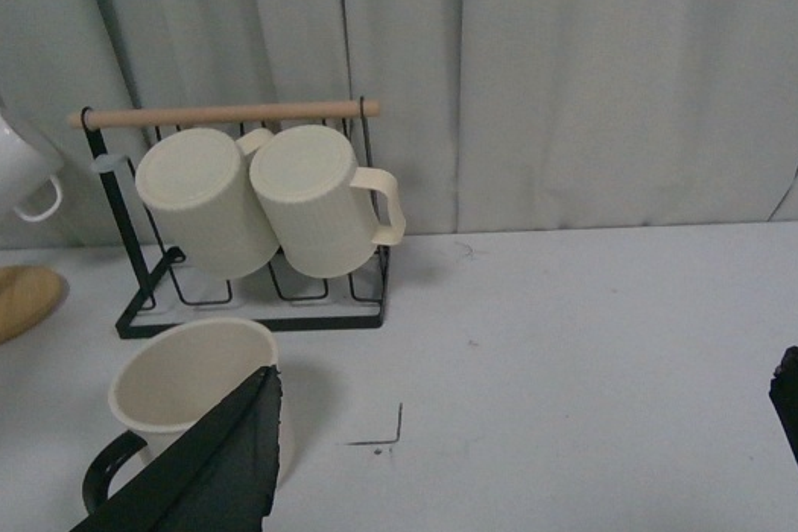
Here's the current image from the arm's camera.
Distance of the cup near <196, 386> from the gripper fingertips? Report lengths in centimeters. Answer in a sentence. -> The distance from the fingertips to the cup near <196, 386> is 34.9cm.
